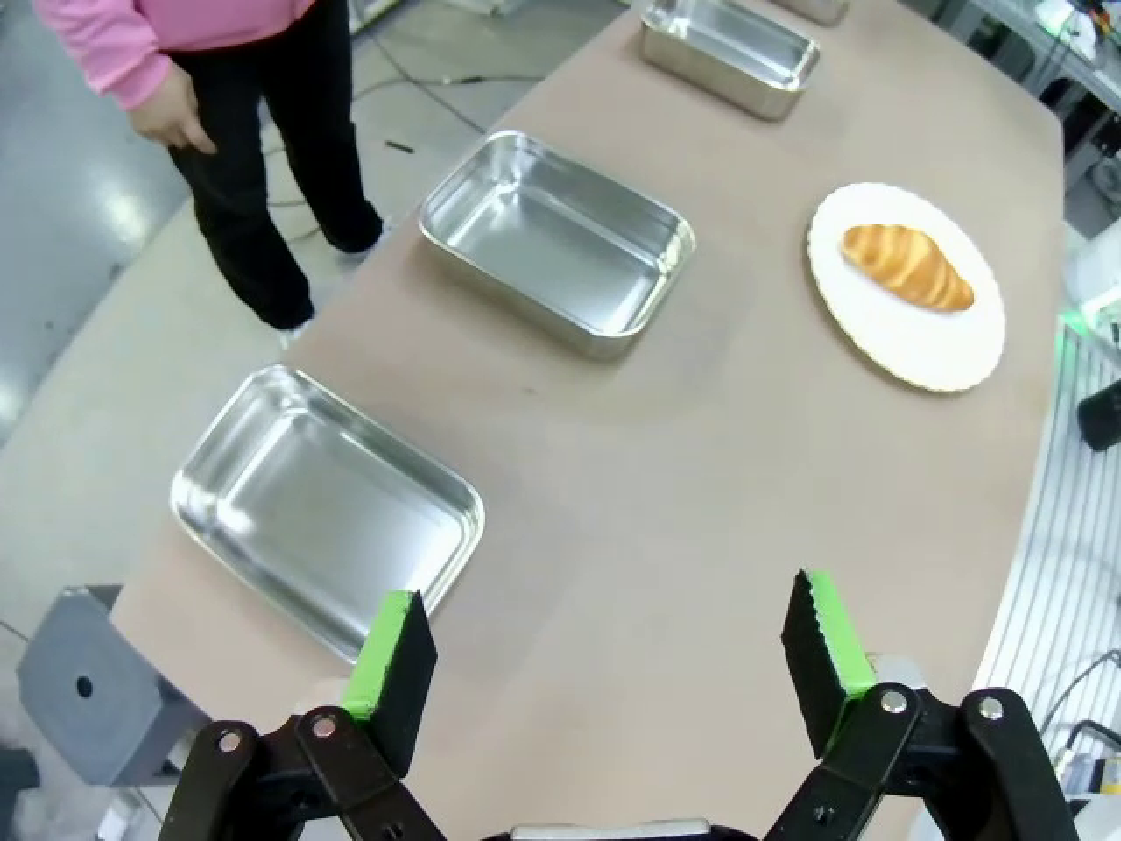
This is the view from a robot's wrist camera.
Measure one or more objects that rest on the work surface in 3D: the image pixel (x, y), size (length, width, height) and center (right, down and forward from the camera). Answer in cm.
1. silver metal tray: [314, 503]; [18.6, 13.4, 4.6]; [-15.3, 6.0, 38.8] cm
2. silver metal tray: [582, 254]; [18.8, 13.9, 5.1]; [-0.8, -13.5, 47.1] cm

